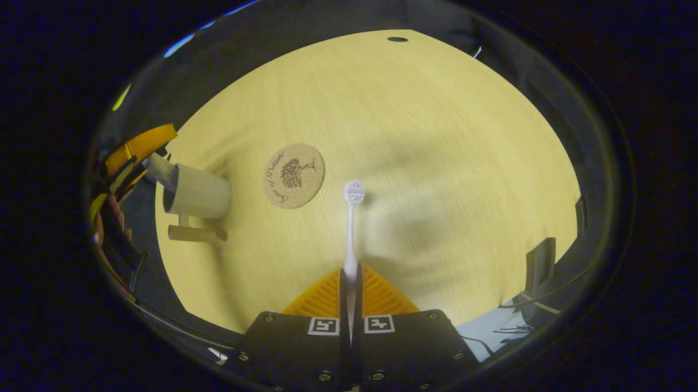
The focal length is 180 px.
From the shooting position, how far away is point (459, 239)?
17.8 centimetres

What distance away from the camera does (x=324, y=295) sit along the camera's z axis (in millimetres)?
105

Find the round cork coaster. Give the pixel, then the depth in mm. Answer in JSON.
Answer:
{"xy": [293, 175], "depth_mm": 237}

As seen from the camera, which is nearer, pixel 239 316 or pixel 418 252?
pixel 418 252

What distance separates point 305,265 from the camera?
22.0 centimetres

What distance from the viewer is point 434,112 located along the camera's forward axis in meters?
0.199

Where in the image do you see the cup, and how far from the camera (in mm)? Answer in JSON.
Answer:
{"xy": [201, 191], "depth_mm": 211}

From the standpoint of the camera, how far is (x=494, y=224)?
0.546 feet

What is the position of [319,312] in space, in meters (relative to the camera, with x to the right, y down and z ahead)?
(-0.014, 0.063, 0.086)

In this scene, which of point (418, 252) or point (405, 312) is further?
point (418, 252)

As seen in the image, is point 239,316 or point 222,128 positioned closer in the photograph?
point 239,316

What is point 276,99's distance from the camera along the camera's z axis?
0.288m

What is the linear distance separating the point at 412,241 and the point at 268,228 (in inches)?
7.65

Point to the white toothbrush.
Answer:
(349,228)

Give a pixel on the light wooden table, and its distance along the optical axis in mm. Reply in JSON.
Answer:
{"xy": [436, 136], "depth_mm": 197}

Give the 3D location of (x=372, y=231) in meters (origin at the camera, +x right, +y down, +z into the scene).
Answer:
(0.033, 0.024, 0.205)

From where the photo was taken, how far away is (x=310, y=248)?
221 millimetres

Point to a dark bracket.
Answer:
(537, 262)

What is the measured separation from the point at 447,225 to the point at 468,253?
49mm

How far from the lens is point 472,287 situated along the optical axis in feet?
0.536

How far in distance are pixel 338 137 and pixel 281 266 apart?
22.0 centimetres

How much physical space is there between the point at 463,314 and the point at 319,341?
21.6 centimetres
